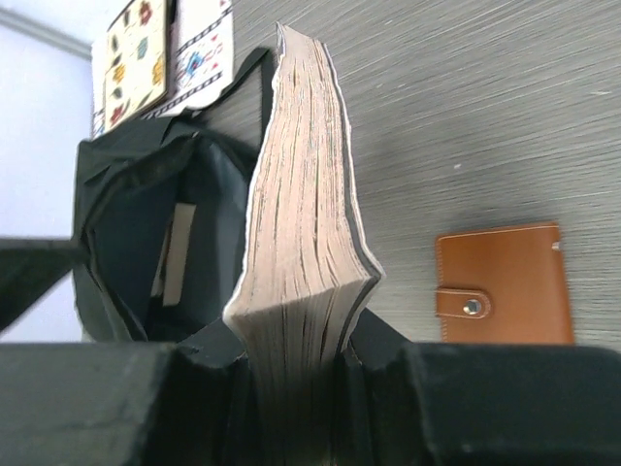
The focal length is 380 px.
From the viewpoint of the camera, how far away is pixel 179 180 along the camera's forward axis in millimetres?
470

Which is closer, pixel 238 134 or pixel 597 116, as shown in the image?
pixel 597 116

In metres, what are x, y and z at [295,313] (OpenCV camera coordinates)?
(-0.003, 0.015, 0.070)

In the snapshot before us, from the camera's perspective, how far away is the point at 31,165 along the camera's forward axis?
2.378 feet

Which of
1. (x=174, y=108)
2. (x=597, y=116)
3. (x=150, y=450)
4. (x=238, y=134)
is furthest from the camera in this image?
(x=174, y=108)

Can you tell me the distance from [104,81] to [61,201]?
0.257 metres

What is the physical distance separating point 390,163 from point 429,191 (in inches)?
1.76

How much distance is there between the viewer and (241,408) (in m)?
0.057

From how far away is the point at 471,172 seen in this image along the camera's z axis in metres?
0.283

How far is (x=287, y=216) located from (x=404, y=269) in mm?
249

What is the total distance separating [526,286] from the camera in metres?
0.243

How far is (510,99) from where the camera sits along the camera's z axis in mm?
269

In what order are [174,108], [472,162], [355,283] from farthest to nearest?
[174,108], [472,162], [355,283]

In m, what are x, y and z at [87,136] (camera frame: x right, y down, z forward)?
(-0.481, -0.206, 0.807)

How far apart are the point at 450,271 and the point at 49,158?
31.61 inches

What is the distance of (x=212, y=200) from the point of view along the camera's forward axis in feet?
1.474

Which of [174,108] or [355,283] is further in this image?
[174,108]

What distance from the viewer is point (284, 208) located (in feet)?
0.266

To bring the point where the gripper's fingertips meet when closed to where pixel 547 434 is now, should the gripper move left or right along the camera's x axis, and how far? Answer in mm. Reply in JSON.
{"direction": "right", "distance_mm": 22}

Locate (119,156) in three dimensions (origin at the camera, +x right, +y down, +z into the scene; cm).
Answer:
(-25.0, -9.9, 49.2)

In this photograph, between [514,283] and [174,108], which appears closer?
[514,283]

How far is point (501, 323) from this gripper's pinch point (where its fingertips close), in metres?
0.168

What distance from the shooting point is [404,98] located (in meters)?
0.323

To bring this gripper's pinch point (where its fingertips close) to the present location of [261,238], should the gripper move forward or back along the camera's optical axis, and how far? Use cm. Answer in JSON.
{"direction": "back", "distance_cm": 7.3}

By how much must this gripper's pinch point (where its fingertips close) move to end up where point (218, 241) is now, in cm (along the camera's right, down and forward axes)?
(-10.6, -0.8, 29.4)

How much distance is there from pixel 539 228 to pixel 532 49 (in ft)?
0.419

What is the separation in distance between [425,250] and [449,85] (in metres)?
0.132
